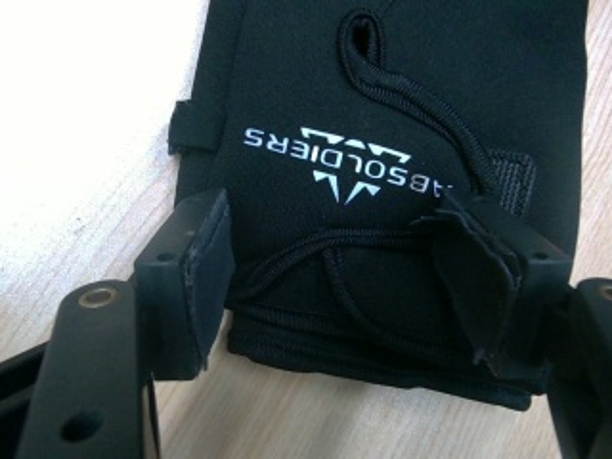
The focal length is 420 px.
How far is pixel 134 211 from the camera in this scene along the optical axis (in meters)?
0.107

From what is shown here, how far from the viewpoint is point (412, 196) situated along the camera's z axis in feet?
0.320

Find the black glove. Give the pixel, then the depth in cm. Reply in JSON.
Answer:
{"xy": [398, 163], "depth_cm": 9.7}

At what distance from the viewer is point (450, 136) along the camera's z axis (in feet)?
0.330

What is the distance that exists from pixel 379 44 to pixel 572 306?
71mm

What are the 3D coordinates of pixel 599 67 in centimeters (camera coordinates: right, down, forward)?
(10.1, -5.6, 14.2)

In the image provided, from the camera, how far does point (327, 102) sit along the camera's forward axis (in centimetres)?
9.7

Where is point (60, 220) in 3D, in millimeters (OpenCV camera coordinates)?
(-62, -2, 104)

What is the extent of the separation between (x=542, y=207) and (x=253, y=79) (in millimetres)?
78

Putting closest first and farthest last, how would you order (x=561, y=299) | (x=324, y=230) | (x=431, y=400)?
(x=561, y=299) → (x=324, y=230) → (x=431, y=400)

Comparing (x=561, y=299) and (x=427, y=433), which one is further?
(x=427, y=433)

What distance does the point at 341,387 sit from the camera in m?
0.111

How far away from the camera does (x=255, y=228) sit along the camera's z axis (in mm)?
95

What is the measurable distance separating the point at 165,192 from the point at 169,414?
2.21 inches

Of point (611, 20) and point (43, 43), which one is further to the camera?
point (611, 20)

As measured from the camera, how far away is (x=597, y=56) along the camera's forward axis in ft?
0.466

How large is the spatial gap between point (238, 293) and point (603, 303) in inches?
2.70

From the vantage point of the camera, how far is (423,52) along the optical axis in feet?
0.337
